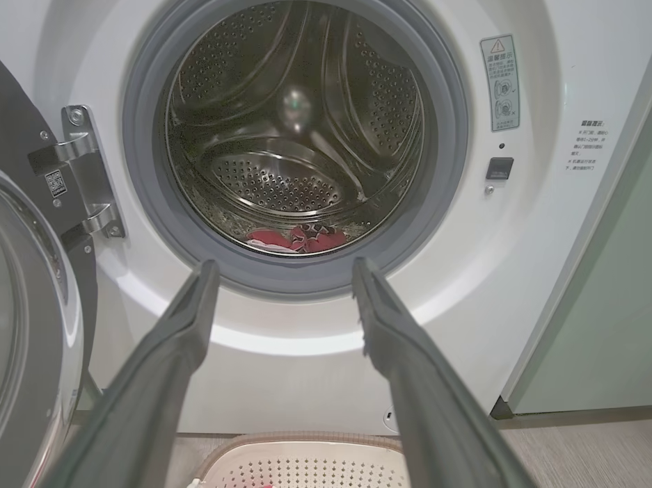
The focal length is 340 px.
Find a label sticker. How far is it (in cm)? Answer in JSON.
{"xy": [499, 55], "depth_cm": 28.4}
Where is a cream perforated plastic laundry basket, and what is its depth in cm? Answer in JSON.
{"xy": [286, 459], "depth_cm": 45.3}
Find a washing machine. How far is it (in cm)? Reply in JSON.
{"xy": [277, 131], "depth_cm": 39.1}
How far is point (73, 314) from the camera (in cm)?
22.1
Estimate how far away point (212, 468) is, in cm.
42.0
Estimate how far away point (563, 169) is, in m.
0.313
